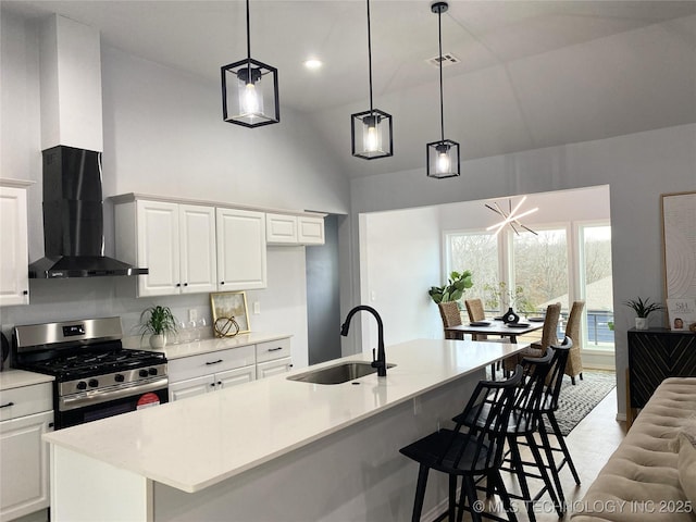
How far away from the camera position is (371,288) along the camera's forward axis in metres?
7.47

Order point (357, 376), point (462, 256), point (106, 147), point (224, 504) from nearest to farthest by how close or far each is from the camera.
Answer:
point (224, 504) < point (357, 376) < point (106, 147) < point (462, 256)

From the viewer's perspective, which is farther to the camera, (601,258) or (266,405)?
(601,258)

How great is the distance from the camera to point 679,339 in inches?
170

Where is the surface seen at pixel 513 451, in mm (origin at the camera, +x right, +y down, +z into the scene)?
(941, 1082, 2951)

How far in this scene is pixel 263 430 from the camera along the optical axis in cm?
196

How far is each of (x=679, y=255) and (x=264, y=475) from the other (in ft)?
13.9

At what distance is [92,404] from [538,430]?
2821 millimetres

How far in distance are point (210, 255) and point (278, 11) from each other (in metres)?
2.01

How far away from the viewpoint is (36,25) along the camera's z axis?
3.71m

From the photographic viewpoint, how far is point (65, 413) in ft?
10.4

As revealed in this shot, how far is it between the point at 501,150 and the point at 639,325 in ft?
7.26

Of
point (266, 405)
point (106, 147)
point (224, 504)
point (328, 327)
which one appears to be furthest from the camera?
point (328, 327)

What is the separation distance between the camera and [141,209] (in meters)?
3.95

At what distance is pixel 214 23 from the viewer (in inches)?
148

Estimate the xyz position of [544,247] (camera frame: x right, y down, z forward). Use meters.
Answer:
(3.08, -0.21, 8.16)

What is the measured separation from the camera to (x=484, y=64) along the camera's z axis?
4.61 m

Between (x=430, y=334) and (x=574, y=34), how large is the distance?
19.3 ft

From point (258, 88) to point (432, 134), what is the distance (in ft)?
11.7

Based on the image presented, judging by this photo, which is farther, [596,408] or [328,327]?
[328,327]

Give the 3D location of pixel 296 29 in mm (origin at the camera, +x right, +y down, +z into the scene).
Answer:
(-382, -1707, 3844)

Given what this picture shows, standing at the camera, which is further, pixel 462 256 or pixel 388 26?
pixel 462 256

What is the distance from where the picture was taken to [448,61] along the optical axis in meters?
4.48
